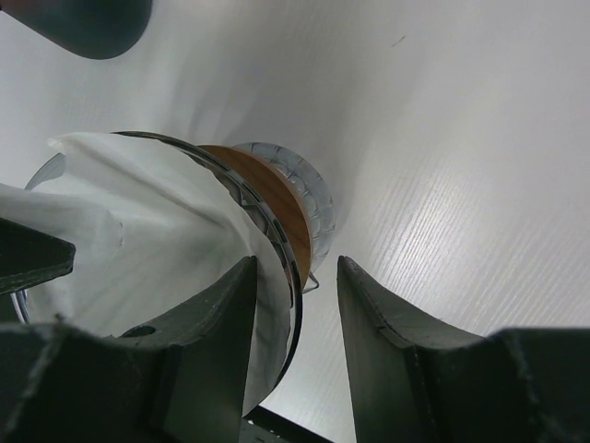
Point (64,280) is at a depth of 14.2 centimetres.
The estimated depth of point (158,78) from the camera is 27.2 centimetres.
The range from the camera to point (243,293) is 11.4 centimetres.
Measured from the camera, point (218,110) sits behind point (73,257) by 13.5 centimetres.
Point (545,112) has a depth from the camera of 23.2 centimetres.
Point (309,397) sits 30.7 centimetres from the camera.
